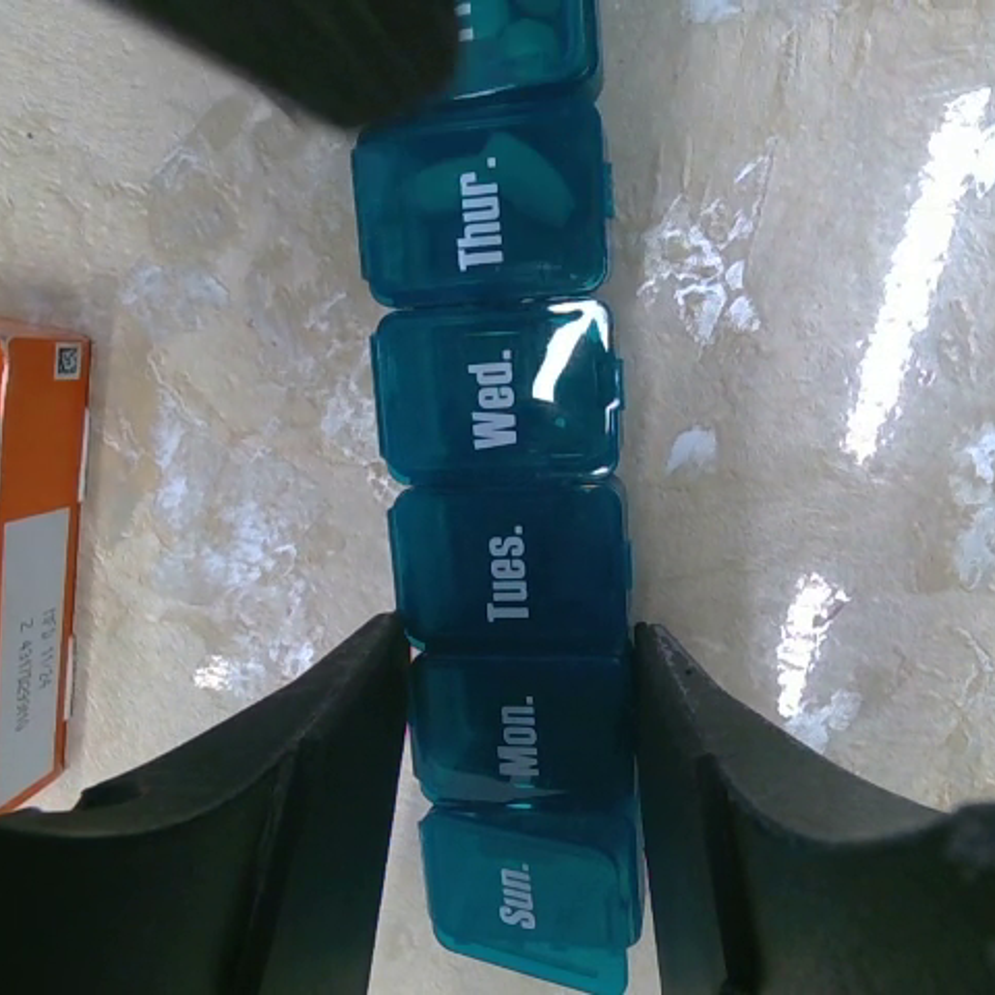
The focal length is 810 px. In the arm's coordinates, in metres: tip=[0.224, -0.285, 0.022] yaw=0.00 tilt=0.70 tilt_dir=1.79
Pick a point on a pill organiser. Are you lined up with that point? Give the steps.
Pill organiser: pixel (504, 539)
Spot straight below the gripper: (522, 637)
Offset right in the picture ≈ 0.001 m
Offset up in the picture ≈ 0.021 m
Picture right, in the arm's axes = (cos(yaw), sin(yaw)) = (cos(0.00), sin(0.00)) = (1.000, 0.000)
Picture up, in the arm's axes = (-sin(yaw), cos(yaw)) = (0.000, 1.000)
Move = offset right × picture right + offset up × picture up = 0.001 × (1.000, 0.000) + 0.021 × (0.000, 1.000) = (0.001, 0.021) m
Target = tip + move = (0.224, -0.285) + (0.001, 0.021) = (0.225, -0.264) m
Length of the move = √(0.001² + 0.021²) = 0.021 m
Lined up (within 0.02 m)? 0.021 ≥ 0.02, so no
